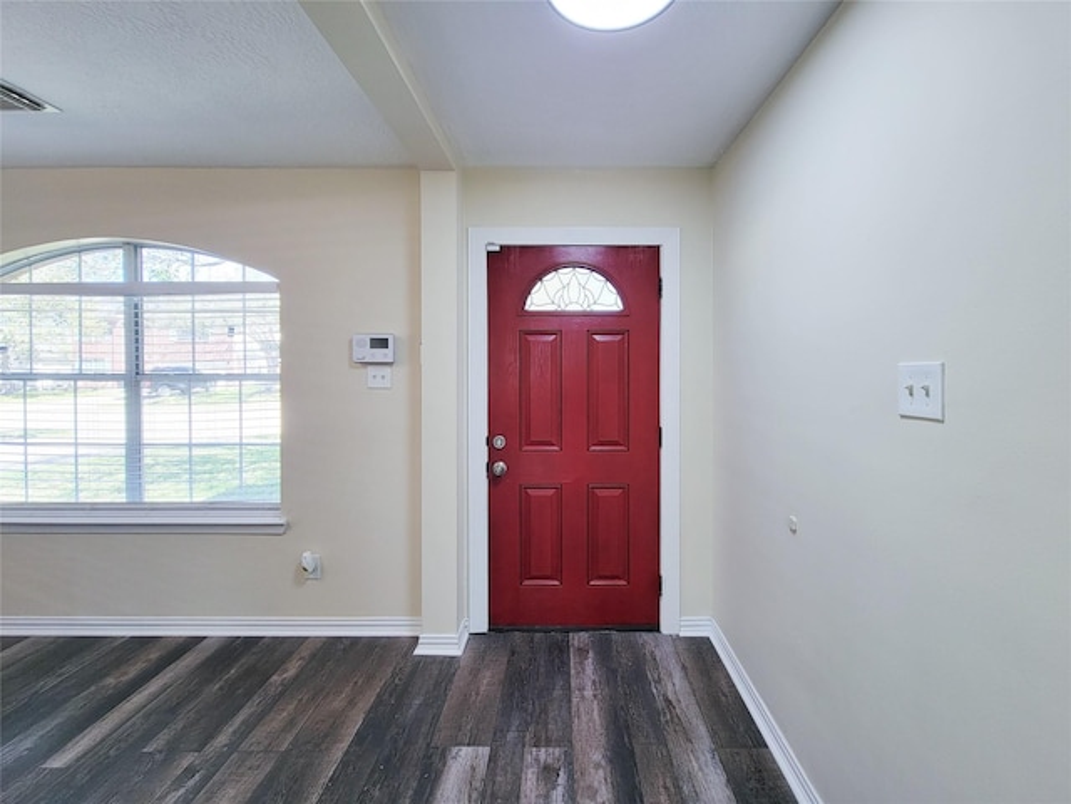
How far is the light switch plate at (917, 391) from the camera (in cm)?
104.2
